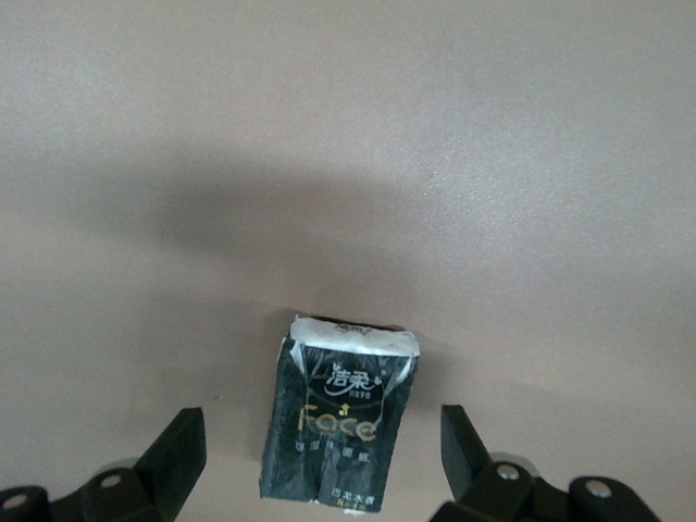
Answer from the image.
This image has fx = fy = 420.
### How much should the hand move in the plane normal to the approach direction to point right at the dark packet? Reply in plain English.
Before approaching the dark packet, the arm must first move 0.006 meters to the right and 0.001 meters down.

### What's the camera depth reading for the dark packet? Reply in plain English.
The dark packet is at a depth of 0.161 meters.

